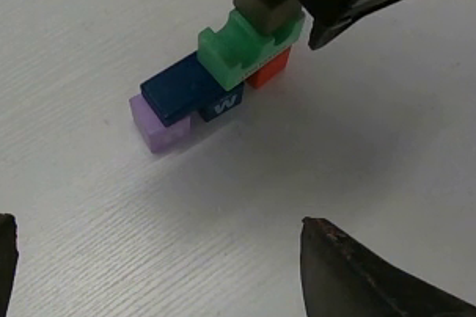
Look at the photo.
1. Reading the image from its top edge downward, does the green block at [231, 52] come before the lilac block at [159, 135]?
yes
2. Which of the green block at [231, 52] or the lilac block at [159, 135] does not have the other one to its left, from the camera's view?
the lilac block
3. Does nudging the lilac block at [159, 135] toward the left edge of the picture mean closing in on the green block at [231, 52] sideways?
no
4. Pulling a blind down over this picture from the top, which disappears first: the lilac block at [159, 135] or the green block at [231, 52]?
the green block
